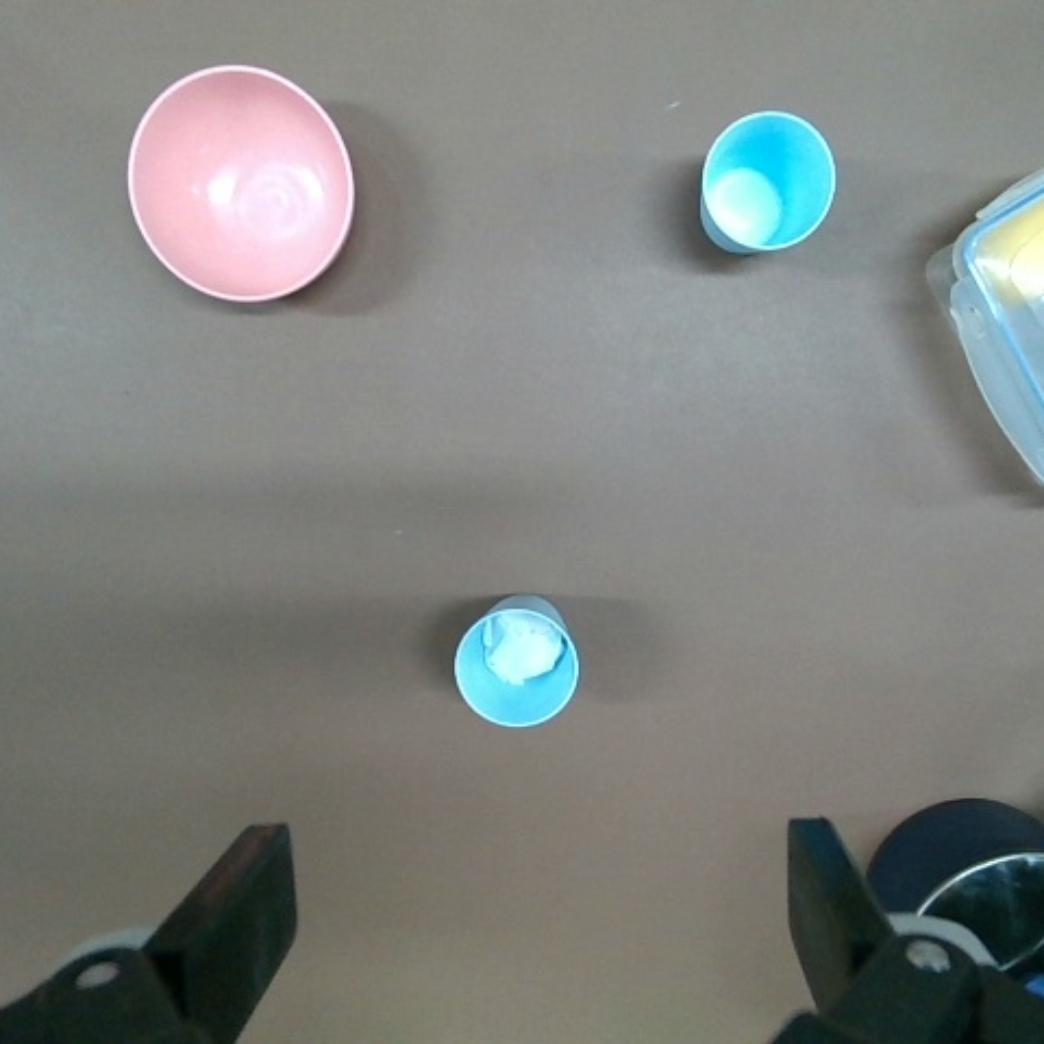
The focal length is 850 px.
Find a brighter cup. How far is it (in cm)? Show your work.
Pixel: (771, 168)
Edges: (767, 112), (767, 249)
Apparent size = 249 - 112 = 137 px
Real size: about 8.5 cm
Depth = focal length * real size / apparent size = 850 * 8.5 / 137 = 52.7 cm
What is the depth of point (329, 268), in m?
0.559
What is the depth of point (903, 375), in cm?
57.8
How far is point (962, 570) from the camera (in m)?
0.601
